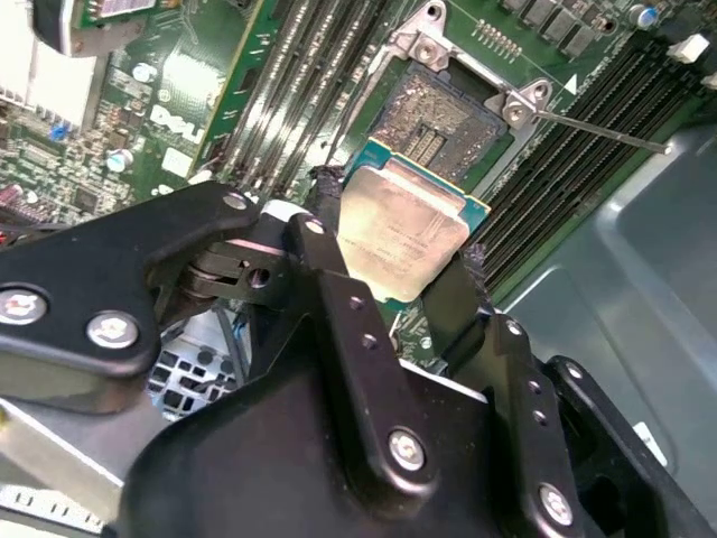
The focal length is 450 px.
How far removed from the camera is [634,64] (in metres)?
0.18

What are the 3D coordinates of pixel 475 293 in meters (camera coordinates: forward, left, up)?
(0.133, -0.036, -0.008)

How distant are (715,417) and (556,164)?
0.12 metres

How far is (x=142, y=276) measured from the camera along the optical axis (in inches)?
2.85

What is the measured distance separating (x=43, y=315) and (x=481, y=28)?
7.04 inches

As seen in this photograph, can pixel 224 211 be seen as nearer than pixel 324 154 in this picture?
Yes

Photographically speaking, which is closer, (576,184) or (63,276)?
(63,276)

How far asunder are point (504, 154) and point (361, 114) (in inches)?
2.66

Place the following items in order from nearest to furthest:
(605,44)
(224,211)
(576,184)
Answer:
1. (224,211)
2. (605,44)
3. (576,184)

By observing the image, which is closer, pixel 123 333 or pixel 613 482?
pixel 123 333

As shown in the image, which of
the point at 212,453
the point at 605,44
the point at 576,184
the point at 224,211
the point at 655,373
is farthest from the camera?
the point at 576,184

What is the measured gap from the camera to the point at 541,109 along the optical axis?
191 millimetres

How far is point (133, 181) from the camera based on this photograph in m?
0.22

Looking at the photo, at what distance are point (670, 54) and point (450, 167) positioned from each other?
0.300 feet

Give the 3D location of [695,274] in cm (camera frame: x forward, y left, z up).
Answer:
(16.1, -12.4, -0.3)

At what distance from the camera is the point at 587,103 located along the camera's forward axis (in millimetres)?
186

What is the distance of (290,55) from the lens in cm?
18.0

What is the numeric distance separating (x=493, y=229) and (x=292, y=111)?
11.2 centimetres

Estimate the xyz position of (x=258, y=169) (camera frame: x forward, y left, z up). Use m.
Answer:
(0.209, 0.046, 0.045)

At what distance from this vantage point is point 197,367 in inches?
11.76

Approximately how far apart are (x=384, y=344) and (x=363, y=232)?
0.07 metres

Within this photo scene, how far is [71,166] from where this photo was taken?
0.22 metres

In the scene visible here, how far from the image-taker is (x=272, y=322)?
108 mm
